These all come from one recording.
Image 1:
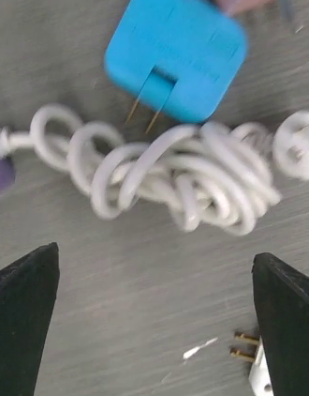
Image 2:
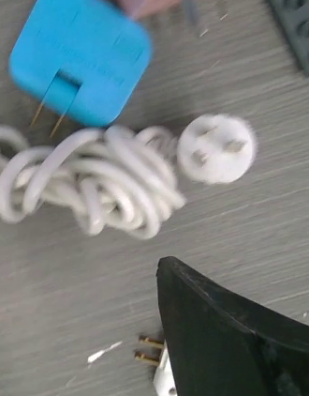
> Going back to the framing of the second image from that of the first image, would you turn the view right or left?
right
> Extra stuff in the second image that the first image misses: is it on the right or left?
right
